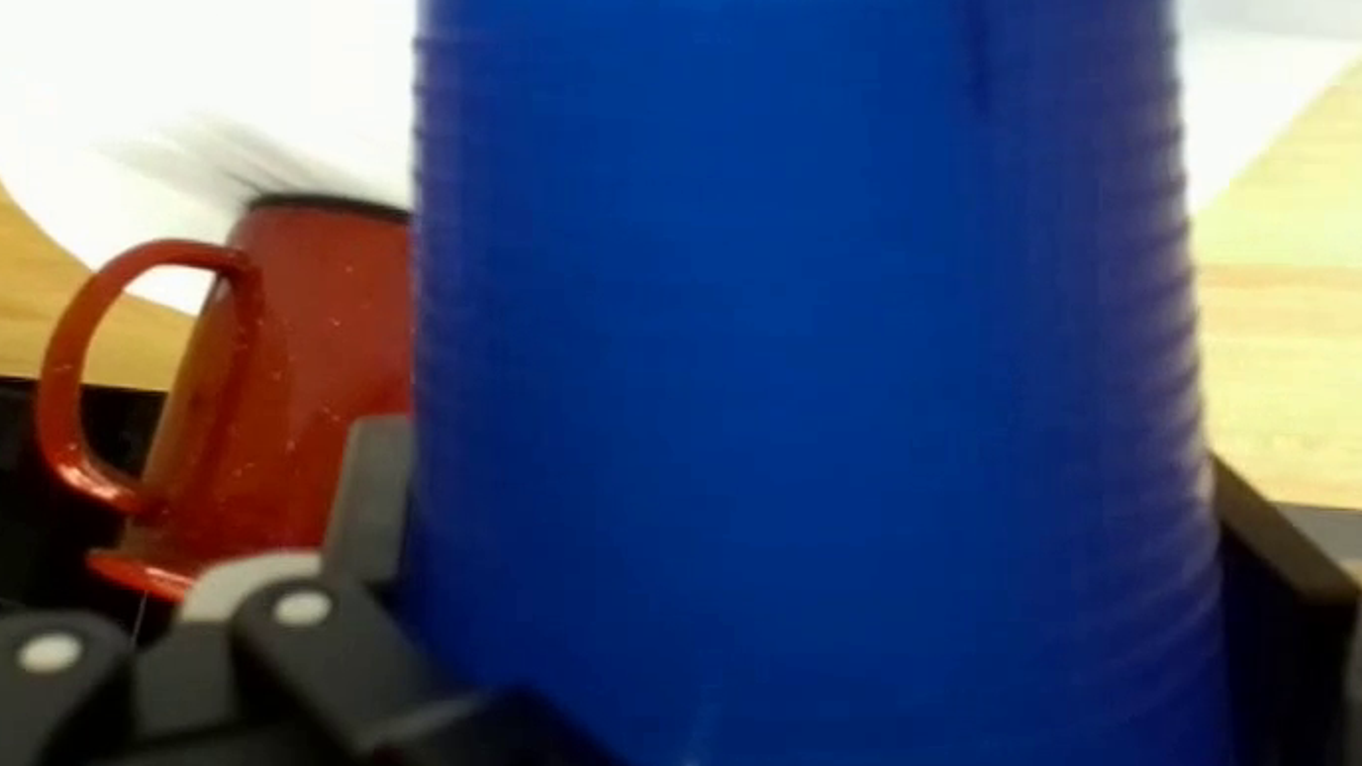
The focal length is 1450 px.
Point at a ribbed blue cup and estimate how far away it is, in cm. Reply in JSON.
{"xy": [812, 515], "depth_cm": 10.7}
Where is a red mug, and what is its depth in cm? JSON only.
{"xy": [293, 367], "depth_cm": 27.8}
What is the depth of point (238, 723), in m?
0.111
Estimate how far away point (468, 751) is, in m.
0.092
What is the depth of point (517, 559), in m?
0.117
